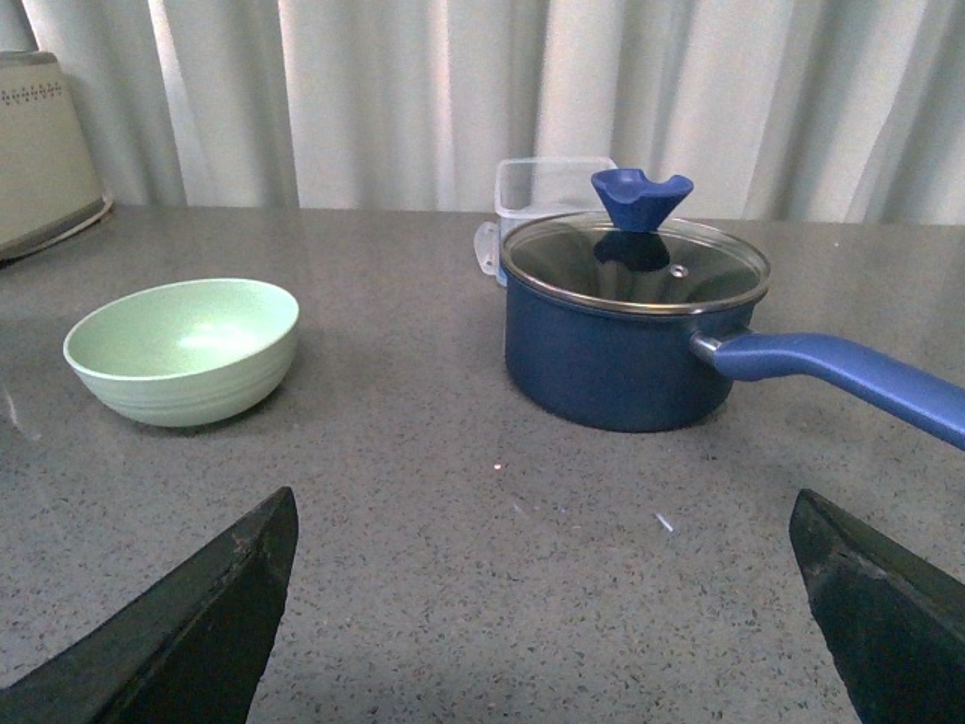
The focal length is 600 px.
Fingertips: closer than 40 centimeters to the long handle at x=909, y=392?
Yes.

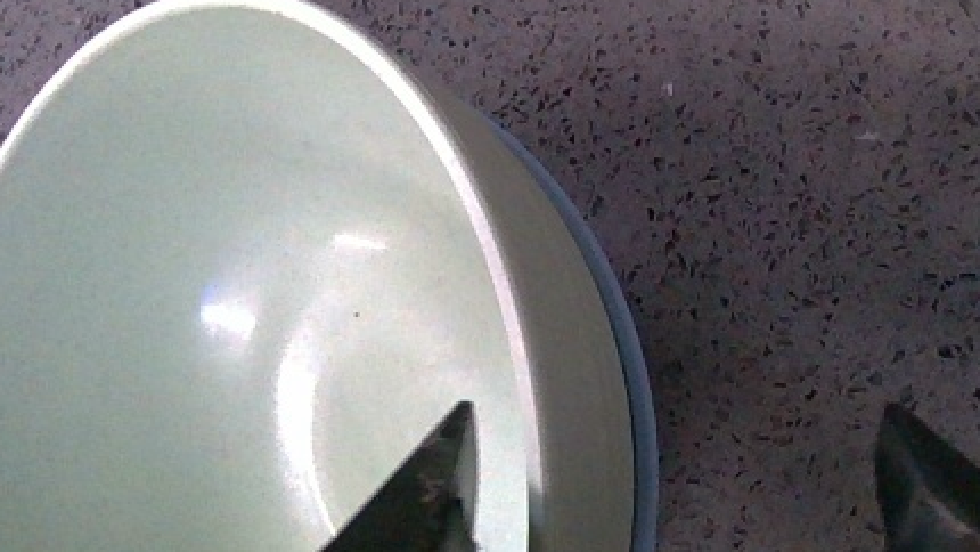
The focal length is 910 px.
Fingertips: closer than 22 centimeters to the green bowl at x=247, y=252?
Yes.

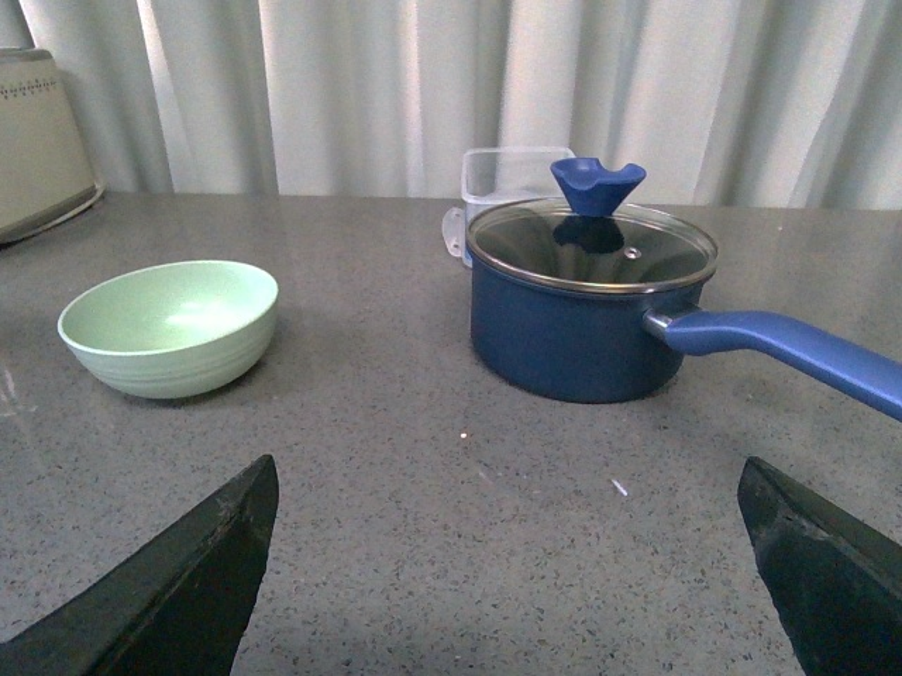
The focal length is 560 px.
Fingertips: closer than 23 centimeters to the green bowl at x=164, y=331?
No.

